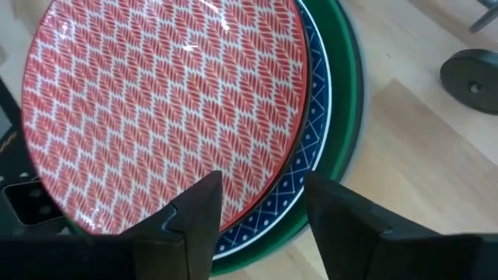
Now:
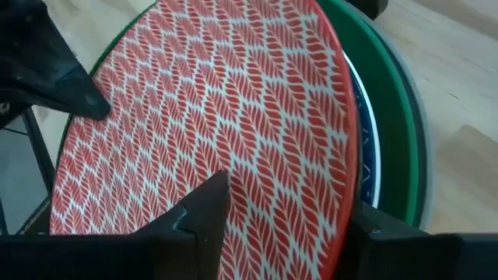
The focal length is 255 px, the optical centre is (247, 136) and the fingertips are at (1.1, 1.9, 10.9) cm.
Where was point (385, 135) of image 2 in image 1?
[335, 82]
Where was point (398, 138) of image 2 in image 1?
[344, 84]
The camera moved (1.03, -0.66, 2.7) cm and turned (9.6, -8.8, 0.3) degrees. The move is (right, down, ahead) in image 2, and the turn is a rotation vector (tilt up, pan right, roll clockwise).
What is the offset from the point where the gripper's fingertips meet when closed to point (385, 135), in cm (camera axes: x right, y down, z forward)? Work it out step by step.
Same point in image 1: (335, 82)
Lens distortion: small, but the shift is too small to rely on once the turn is undone
Depth ≈ 11.0 cm
Right of the camera = (x − centre x) × depth / focal length = (385 − 247) × 11.0 / 255 = 6.0 cm
Down from the camera = (y − centre y) × depth / focal length = (135 − 136) × 11.0 / 255 = 0.0 cm
Offset = (right, down, depth) − fingertips = (6.0, 0.0, 11.0) − (1.1, 1.9, 10.9) = (4.9, -1.9, 0.1) cm
Would closing now pinch that exact spot? maybe
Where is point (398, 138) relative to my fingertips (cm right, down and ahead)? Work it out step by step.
Same point in image 1: (344, 84)
Lens distortion: small, but the shift is too small to rely on once the turn is undone
Depth ≈ 10.8 cm
Right of the camera = (x − centre x) × depth / focal length = (398 − 247) × 10.8 / 255 = 6.4 cm
Down from the camera = (y − centre y) × depth / focal length = (138 − 136) × 10.8 / 255 = 0.1 cm
Offset = (right, down, depth) − fingertips = (6.4, 0.1, 10.8) − (1.1, 1.9, 10.9) = (5.3, -1.8, -0.1) cm
Would closing now pinch that exact spot? no
